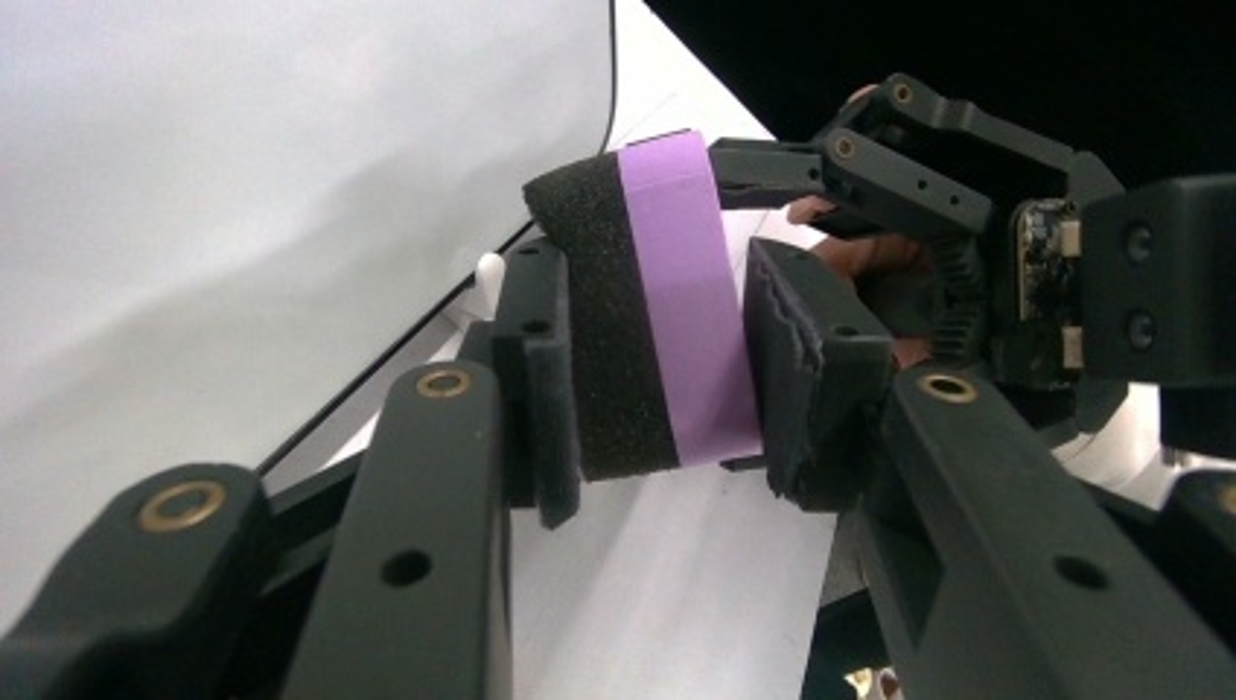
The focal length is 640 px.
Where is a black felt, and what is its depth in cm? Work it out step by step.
Pixel: (578, 202)
Edge pixels: (569, 168), (631, 474)
Apparent size = sqrt((631 - 569)^2 + (474 - 168)^2) = 312 px
True size: about 6.0 cm
Distance from the camera = focal length * true size / apparent size = 640 * 6.0 / 312 = 12.3 cm
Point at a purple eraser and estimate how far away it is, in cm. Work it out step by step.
Pixel: (663, 167)
Edge pixels: (649, 308), (735, 290)
Apparent size = sqrt((735 - 649)^2 + (308 - 290)^2) = 88 px
True size: about 1.6 cm
Distance from the camera = focal length * true size / apparent size = 640 * 1.6 / 88 = 11.6 cm
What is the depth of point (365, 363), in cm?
16.9
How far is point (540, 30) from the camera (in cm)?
20.8
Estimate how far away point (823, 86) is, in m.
0.463
